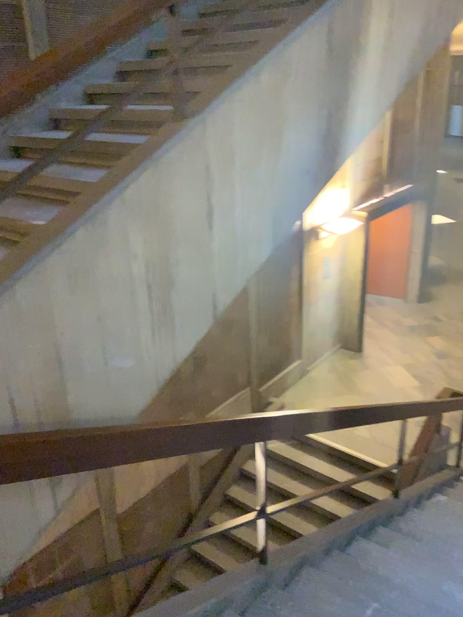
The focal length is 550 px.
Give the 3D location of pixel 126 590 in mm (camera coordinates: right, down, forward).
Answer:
(-388, 1046, 2082)

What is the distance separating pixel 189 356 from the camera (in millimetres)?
2265

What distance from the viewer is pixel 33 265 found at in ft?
5.12

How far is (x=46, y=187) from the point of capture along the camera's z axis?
2792 millimetres

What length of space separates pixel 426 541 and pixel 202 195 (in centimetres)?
303

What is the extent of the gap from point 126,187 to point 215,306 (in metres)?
0.73

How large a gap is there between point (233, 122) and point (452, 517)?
375 cm

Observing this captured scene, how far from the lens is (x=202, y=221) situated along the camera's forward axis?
6.90 feet

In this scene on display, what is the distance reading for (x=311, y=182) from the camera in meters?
2.72

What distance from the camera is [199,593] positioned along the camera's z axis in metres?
2.37

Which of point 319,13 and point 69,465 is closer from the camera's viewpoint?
point 69,465

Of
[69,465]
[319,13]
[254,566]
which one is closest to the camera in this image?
[69,465]

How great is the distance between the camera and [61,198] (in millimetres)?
2720

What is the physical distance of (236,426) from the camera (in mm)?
2319

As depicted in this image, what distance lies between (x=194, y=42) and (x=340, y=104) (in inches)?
69.4

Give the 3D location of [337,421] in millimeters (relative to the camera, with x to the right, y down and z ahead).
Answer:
(560, 596, 2932)

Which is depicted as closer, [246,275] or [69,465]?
[69,465]

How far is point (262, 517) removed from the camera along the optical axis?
257 centimetres

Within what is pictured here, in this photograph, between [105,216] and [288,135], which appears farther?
[288,135]

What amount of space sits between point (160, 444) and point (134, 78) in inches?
107

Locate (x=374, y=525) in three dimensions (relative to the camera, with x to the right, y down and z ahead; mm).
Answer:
(953, 1450, 3736)

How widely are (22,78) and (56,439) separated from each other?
3.20 ft

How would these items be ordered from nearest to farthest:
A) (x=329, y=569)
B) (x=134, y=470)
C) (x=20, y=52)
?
(x=134, y=470) < (x=329, y=569) < (x=20, y=52)
